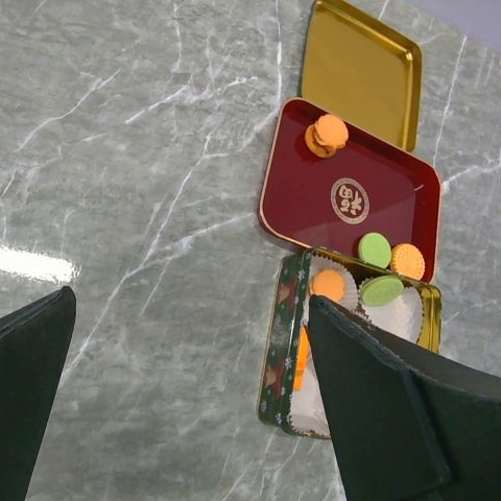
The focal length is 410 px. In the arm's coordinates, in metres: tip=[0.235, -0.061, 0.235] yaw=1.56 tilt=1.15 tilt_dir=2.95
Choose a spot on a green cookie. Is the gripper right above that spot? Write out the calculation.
Green cookie: at (380, 291)
Where the gripper would land: (100, 329)
Error right in the picture ≈ 0.282 m
Error up in the picture ≈ 0.047 m
Picture right, in the arm's axes = (cos(yaw), sin(yaw)) = (cos(1.56), sin(1.56)) = (0.011, 1.000)
Picture up, in the arm's axes = (-sin(yaw), cos(yaw)) = (-1.000, 0.011)
Move = error right × picture right + error up × picture up = 0.282 × (0.011, 1.000) + 0.047 × (-1.000, 0.011) = (-0.044, 0.283) m
Goal = tip + move = (0.235, -0.061) + (-0.044, 0.283) = (0.191, 0.222) m
Distance to move = √((-0.044)² + 0.283²) = 0.286 m
Lined up (within 0.02 m)? 0.286 ≥ 0.02, so no
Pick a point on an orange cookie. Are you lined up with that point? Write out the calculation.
Orange cookie: at (408, 263)
Where the gripper would land: (100, 329)
Error right in the picture ≈ 0.343 m
Error up in the picture ≈ 0.086 m
Picture right, in the arm's axes = (cos(yaw), sin(yaw)) = (cos(1.56), sin(1.56)) = (0.011, 1.000)
Picture up, in the arm's axes = (-sin(yaw), cos(yaw)) = (-1.000, 0.011)
Move = error right × picture right + error up × picture up = 0.343 × (0.011, 1.000) + 0.086 × (-1.000, 0.011) = (-0.082, 0.344) m
Goal = tip + move = (0.235, -0.061) + (-0.082, 0.344) = (0.153, 0.283) m
Distance to move = √((-0.082)² + 0.344²) = 0.354 m
Lined up (within 0.02 m)? 0.354 ≥ 0.02, so no
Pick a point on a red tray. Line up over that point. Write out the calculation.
Red tray: at (308, 209)
Where the gripper would land: (100, 329)
Error right in the picture ≈ 0.214 m
Error up in the picture ≈ 0.137 m
Picture right, in the arm's axes = (cos(yaw), sin(yaw)) = (cos(1.56), sin(1.56)) = (0.011, 1.000)
Picture up, in the arm's axes = (-sin(yaw), cos(yaw)) = (-1.000, 0.011)
Move = error right × picture right + error up × picture up = 0.214 × (0.011, 1.000) + 0.137 × (-1.000, 0.011) = (-0.135, 0.216) m
Goal = tip + move = (0.235, -0.061) + (-0.135, 0.216) = (0.100, 0.155) m
Distance to move = √((-0.135)² + 0.216²) = 0.255 m
Lined up before moving (within 0.02 m)? 0.255 ≥ 0.02, so no
